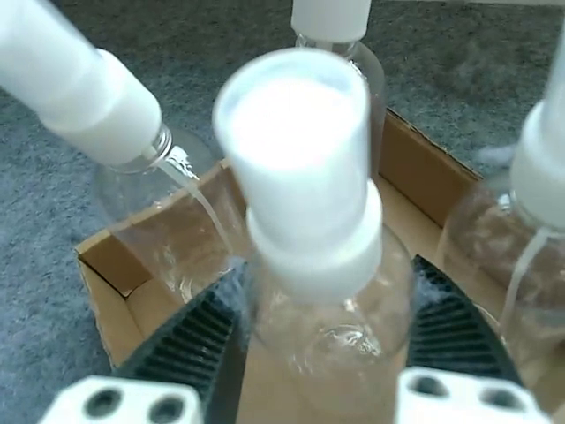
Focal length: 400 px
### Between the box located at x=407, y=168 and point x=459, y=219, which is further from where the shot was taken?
the box located at x=407, y=168

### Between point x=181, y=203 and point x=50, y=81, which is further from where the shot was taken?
point x=181, y=203

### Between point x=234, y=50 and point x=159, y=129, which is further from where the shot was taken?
point x=234, y=50

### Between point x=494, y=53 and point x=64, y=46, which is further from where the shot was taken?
point x=494, y=53

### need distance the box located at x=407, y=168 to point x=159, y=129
5.2 inches

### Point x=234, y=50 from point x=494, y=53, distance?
7.2 inches

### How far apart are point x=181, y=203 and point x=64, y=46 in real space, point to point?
2.1 inches

